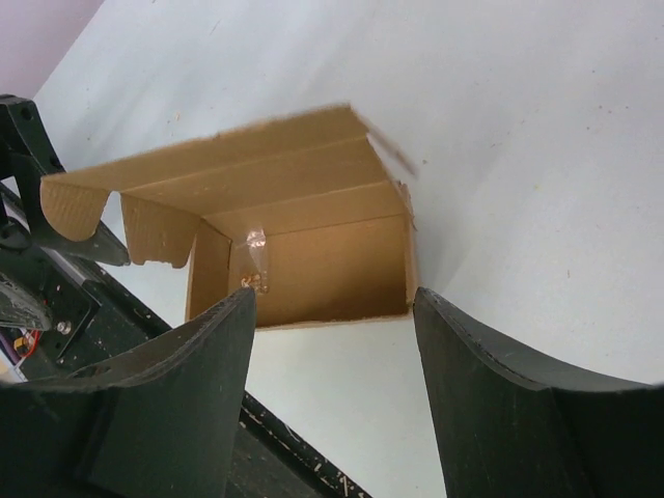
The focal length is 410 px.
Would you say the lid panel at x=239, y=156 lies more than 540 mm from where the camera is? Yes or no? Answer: No.
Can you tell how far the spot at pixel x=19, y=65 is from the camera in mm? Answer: The camera's distance to the spot at pixel x=19, y=65 comes out to 600 mm.
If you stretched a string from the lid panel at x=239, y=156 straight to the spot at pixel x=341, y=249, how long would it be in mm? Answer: A straight line from the lid panel at x=239, y=156 to the spot at pixel x=341, y=249 would be 154 mm long.
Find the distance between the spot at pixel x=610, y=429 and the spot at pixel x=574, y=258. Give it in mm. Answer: Measured in 3D, the distance from the spot at pixel x=610, y=429 to the spot at pixel x=574, y=258 is 284 mm.
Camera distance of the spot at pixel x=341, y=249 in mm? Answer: The spot at pixel x=341, y=249 is at a depth of 356 mm.
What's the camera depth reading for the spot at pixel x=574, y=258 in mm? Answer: The depth of the spot at pixel x=574, y=258 is 293 mm.
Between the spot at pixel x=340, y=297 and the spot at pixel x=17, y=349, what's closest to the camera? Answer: Of the spot at pixel x=340, y=297 and the spot at pixel x=17, y=349, the shallower in depth is the spot at pixel x=340, y=297.
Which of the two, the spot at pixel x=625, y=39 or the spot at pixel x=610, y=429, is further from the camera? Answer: Of the spot at pixel x=625, y=39 and the spot at pixel x=610, y=429, the camera is farther from the spot at pixel x=625, y=39.
